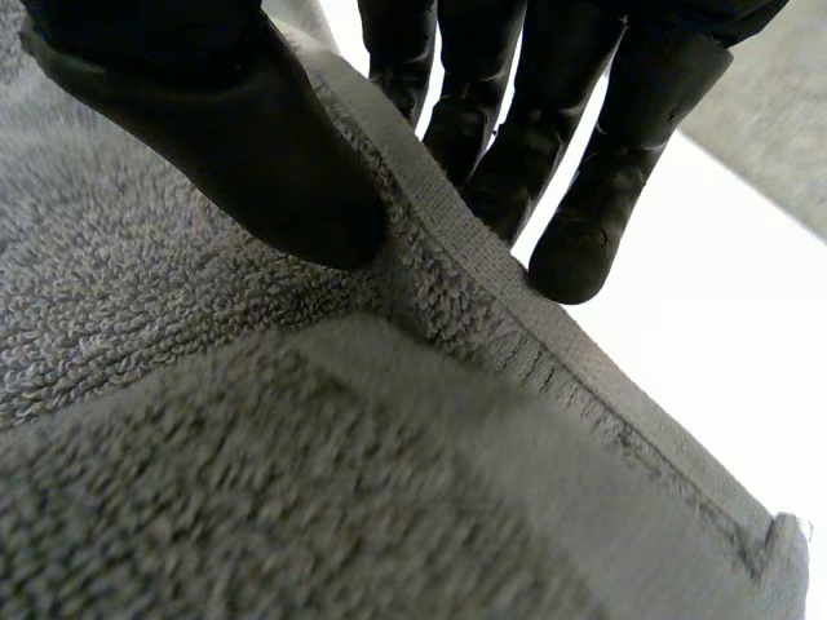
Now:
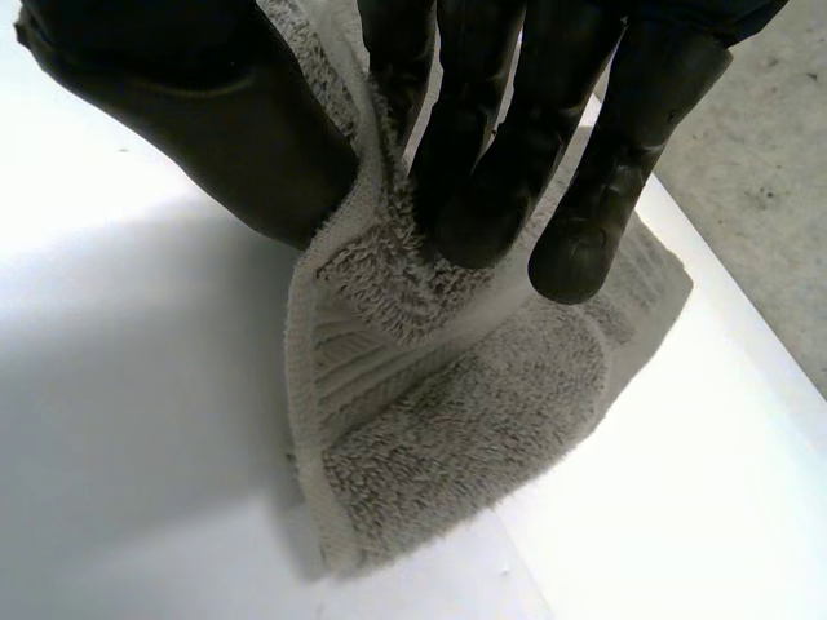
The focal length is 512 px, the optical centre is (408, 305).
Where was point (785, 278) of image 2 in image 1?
out of view
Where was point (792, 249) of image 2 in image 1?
out of view
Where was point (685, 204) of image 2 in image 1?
[767, 189]
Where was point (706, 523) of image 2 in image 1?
out of view
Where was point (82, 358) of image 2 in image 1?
out of view
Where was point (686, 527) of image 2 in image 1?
out of view
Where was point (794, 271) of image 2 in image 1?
out of view
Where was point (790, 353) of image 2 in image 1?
out of view
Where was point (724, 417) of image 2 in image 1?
out of view
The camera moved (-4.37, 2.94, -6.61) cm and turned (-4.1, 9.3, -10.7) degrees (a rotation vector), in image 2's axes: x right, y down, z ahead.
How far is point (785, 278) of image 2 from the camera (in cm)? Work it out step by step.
Match in image 1: out of view, so can't triangulate
Estimated depth ≈ 55.0 cm
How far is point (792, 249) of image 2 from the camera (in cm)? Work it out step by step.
Match in image 1: out of view, so can't triangulate
Estimated depth ≈ 54.1 cm
